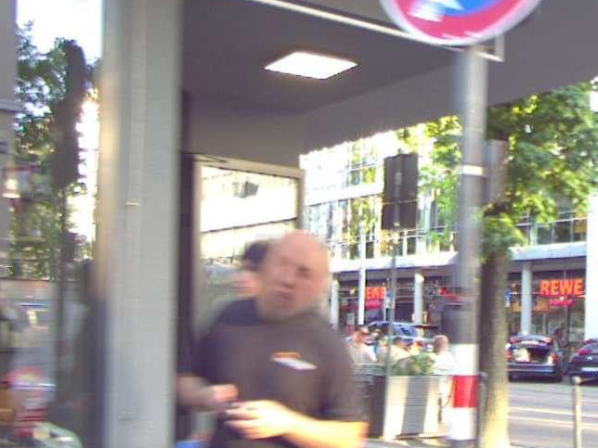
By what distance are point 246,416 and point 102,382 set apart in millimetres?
1848

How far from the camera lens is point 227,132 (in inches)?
286

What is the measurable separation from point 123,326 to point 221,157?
2877mm

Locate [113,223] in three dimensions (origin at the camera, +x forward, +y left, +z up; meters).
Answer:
(4.37, 0.88, 0.00)

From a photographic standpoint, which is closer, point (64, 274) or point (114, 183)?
point (114, 183)

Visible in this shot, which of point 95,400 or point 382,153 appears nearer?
point 95,400

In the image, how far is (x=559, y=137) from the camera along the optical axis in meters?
11.0

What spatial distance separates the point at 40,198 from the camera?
515cm

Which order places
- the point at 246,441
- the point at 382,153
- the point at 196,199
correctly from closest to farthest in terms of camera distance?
the point at 246,441 → the point at 196,199 → the point at 382,153

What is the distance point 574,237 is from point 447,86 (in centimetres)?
3221

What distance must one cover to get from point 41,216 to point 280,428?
2.99 metres

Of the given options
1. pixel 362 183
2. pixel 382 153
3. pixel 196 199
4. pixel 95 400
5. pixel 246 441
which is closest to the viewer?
pixel 246 441

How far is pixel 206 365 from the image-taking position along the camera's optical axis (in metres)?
2.80

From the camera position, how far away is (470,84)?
2.97 metres

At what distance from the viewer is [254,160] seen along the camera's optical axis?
741 centimetres

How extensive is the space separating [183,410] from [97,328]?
1.74 m

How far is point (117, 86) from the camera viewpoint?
14.6 ft

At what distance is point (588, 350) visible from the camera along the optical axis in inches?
1102

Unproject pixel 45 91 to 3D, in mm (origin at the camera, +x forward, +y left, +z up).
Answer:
(5180, 1416, 703)

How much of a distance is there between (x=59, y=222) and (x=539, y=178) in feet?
27.6

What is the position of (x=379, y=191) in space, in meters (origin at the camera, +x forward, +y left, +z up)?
(12.18, -1.05, 0.40)

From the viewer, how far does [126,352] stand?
14.2 feet

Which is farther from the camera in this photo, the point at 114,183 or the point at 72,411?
the point at 72,411
